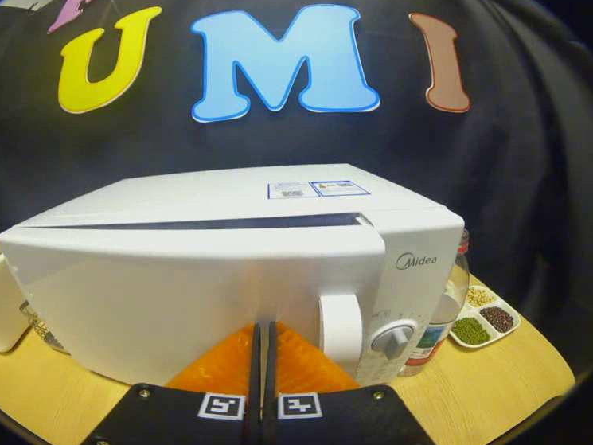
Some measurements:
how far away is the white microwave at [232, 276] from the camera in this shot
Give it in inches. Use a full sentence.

The distance between the lens and the white microwave at [232, 276] is 4.9 inches.

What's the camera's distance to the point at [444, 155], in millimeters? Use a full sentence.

The range from the camera to the point at [444, 155] is 479 millimeters.

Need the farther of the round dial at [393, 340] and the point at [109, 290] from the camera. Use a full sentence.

Comparing the round dial at [393, 340] with the point at [109, 290], the object at greater depth is the round dial at [393, 340].

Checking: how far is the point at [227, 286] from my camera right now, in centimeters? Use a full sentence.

The range from the camera to the point at [227, 286] is 12.7 centimeters.

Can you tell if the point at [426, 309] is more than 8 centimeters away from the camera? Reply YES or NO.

YES.

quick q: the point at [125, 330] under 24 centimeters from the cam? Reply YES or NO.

YES.

